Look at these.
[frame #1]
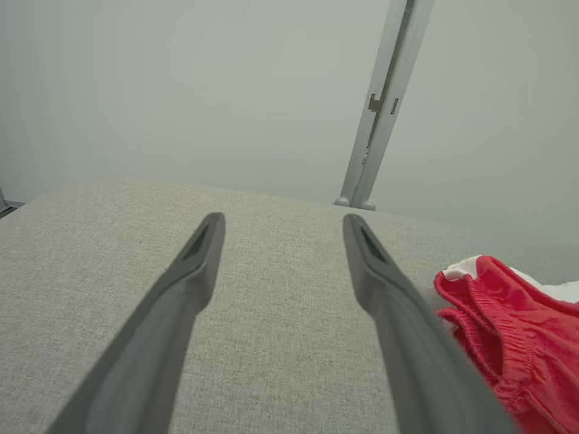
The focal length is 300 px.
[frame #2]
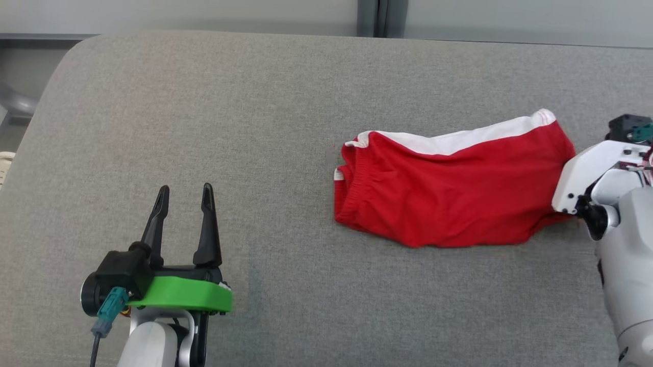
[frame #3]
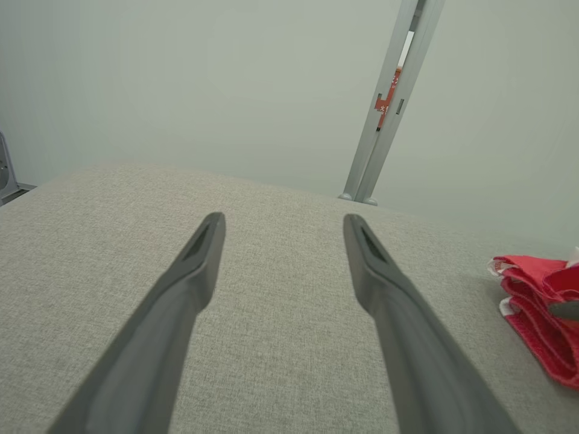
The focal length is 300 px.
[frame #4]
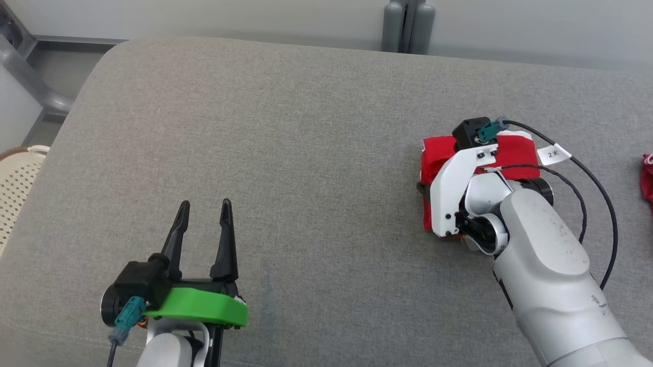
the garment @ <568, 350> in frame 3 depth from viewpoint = 246 mm
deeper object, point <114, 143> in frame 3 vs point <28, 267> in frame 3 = point <114, 143> in frame 3
